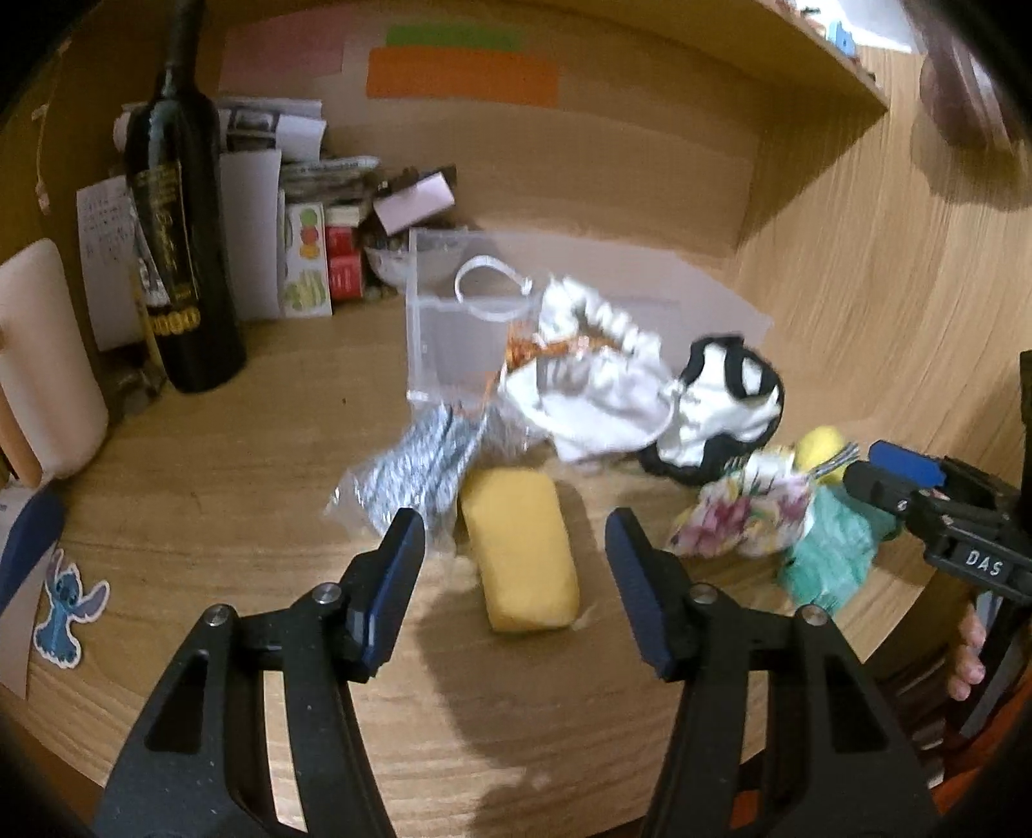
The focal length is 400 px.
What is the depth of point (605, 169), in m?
0.405
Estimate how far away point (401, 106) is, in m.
0.309
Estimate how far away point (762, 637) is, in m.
0.058
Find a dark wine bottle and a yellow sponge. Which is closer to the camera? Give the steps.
Dark wine bottle: at (198, 350), depth ≈ 20.6 cm
Yellow sponge: at (510, 507), depth ≈ 14.8 cm
Comparison: 14.8 < 20.6
Closer to the camera: yellow sponge
